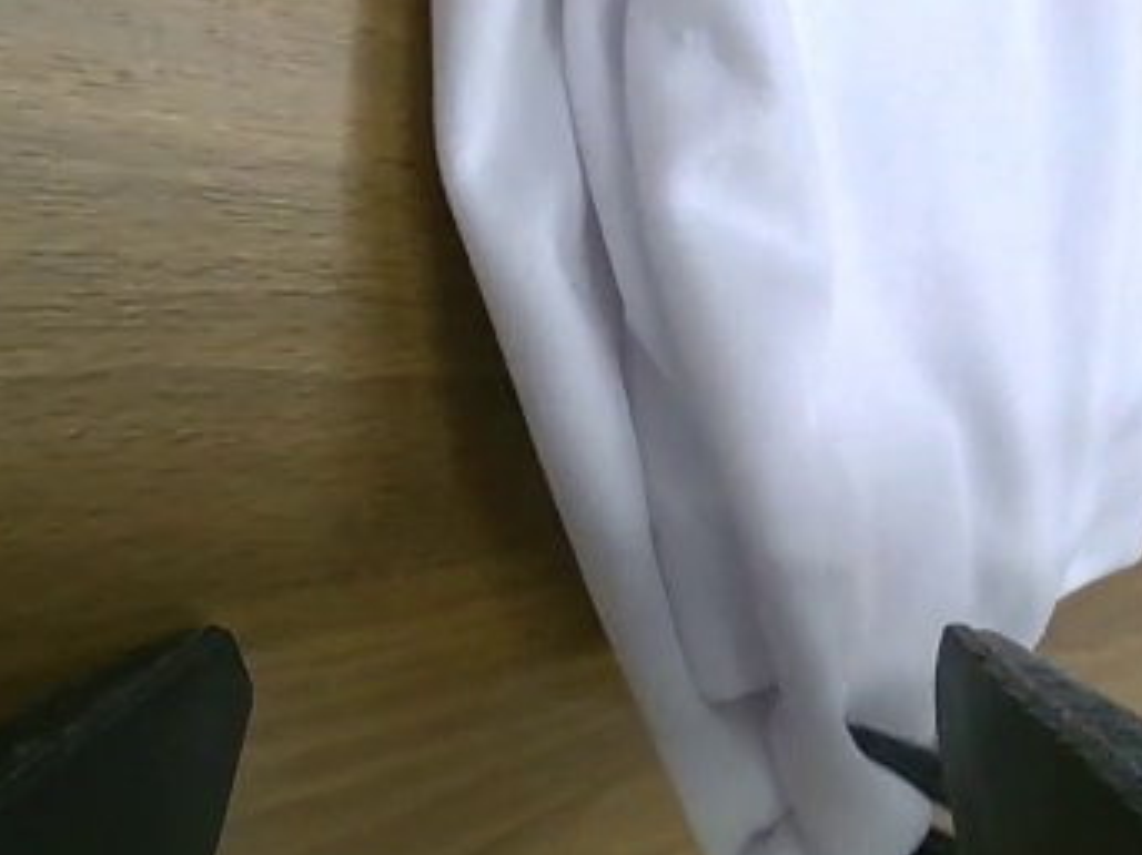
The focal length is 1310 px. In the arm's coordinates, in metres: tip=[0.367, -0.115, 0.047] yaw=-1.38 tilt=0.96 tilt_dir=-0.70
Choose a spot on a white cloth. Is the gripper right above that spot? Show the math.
White cloth: at (863, 11)
Spot straight below the gripper: (392, 578)
Gap right in the image ≈ 0.072 m
Gap up in the image ≈ 0.070 m
Image right, in the arm's axes = (cos(yaw), sin(yaw)) = (cos(-1.38), sin(-1.38)) = (0.190, -0.982)
Image up, in the arm's axes = (-sin(yaw), cos(yaw)) = (0.982, 0.190)
Move = gap right × image right + gap up × image up = 0.072 × (0.190, -0.982) + 0.070 × (0.982, 0.190) = (0.082, -0.057) m
Goal = tip + move = (0.367, -0.115) + (0.082, -0.057) = (0.449, -0.172) m
Distance to move = √(0.082² + (-0.057)²) = 0.100 m
Lined up (within 0.02 m)? 0.100 ≥ 0.02, so no
